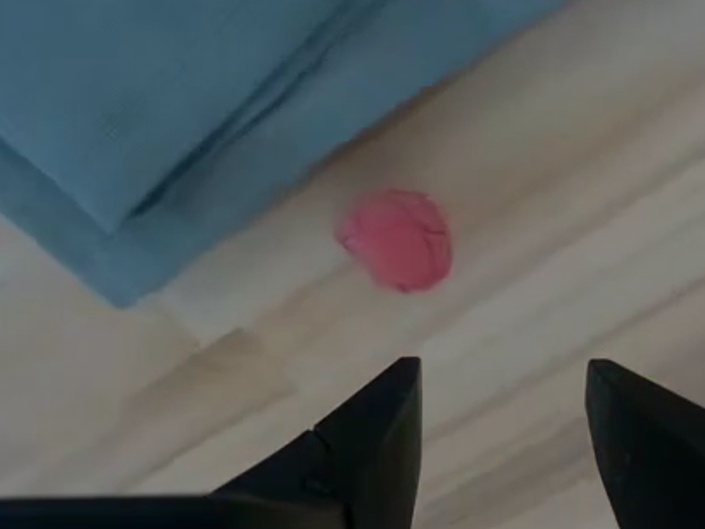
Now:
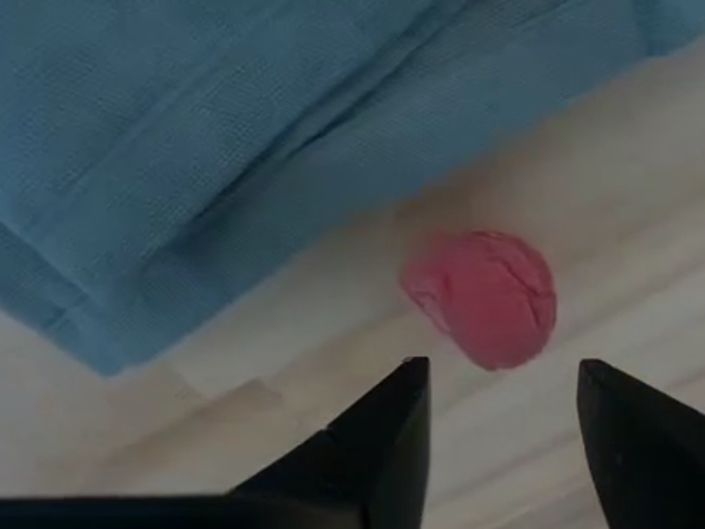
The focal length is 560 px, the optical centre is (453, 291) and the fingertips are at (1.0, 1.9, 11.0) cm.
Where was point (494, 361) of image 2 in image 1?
[400, 282]
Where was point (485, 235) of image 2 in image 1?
[397, 193]
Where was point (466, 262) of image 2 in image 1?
[383, 214]
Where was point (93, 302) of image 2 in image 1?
[110, 243]
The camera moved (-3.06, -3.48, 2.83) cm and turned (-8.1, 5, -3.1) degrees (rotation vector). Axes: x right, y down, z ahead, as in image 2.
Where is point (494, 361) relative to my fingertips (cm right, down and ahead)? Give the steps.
In image 1: (400, 282)
Lens distortion: small
With the camera's turn undone = (400, 282) rotated by (8.1, -5, 3.1) degrees = (352, 197)
Parallax in y = 197 - 361 = -164 px
Pixels from centre = 197 - 291 = -94 px
Depth = (focal length * move down - pixels from centre * move ahead) / parallax = (560 * (-3.48) - (-94) * 2.83) / (-164) = (-1948.8 - (-266.02)) / (-164) = -1682.78 / (-164) = 10.3 cm
Right of the camera = (x - centre x) * depth / focal length = (494 - 453) * 10.3 / 560 = 0.8 cm
Down from the camera = (y - centre y) * depth / focal length = (361 - 291) * 10.3 / 560 = 1.3 cm
Offset = (right, down, depth) - fingertips = (0.8, 1.3, 10.3) - (1.0, 1.9, 11.0) = (-0.2, -0.6, -0.7) cm
Is that point where the fingertips would close? yes
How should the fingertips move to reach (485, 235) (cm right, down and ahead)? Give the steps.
In image 1: (397, 193)
Lens distortion: small
With the camera's turn undone = (397, 193) rotated by (8.1, -5, 3.1) degrees = (352, 102)
Parallax in x = 352 - 485 = -133 px
Pixels from centre = 352 - 453 = -101 px
Depth = (focal length * move right - pixels from centre * move ahead) / parallax = (560 * (-3.06) - (-101) * 2.83) / (-133) = (-1713.6 - (-285.83)) / (-133) = -1427.77 / (-133) = 10.7 cm
Right of the camera = (x - centre x) * depth / focal length = (485 - 453) * 10.7 / 560 = 0.6 cm
Down from the camera = (y - centre y) * depth / focal length = (235 - 291) * 10.7 / 560 = -1.1 cm
Offset = (right, down, depth) - fingertips = (0.6, -1.1, 10.7) - (1.0, 1.9, 11.0) = (-0.4, -3.0, -0.3) cm
Is that point where the fingertips would close? no
